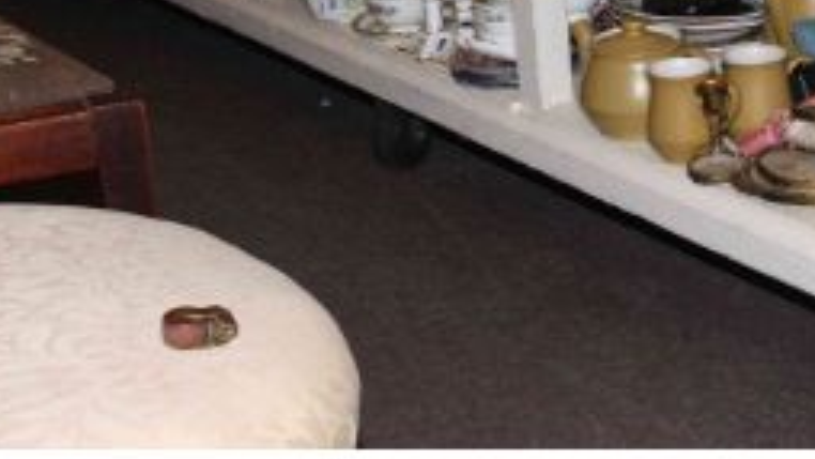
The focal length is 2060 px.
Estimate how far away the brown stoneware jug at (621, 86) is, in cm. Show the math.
Edge pixels: (629, 16), (629, 141)
Actual size ≈ 14.8 cm
Size in the image = 141 − 16 = 125 px
Distance = focal length × actual size ÷ size in the image = 2060 × 14.8 ÷ 125 = 243.9 cm
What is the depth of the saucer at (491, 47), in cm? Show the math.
Edge pixels: (459, 40), (517, 54)
Actual size ≈ 7.9 cm
Size in the image = √((517 − 459)² + (54 − 40)²) = 60 px
Distance = focal length × actual size ÷ size in the image = 2060 × 7.9 ÷ 60 = 271.2 cm
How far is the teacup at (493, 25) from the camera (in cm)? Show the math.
Edge pixels: (494, 0), (494, 55)
Actual size ≈ 7.4 cm
Size in the image = 55 − 0 = 55 px
Distance = focal length × actual size ÷ size in the image = 2060 × 7.4 ÷ 55 = 277.2 cm
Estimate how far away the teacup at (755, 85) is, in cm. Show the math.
Edge pixels: (741, 42), (741, 142)
Actual size ≈ 11.4 cm
Size in the image = 142 − 42 = 100 px
Distance = focal length × actual size ÷ size in the image = 2060 × 11.4 ÷ 100 = 234.8 cm
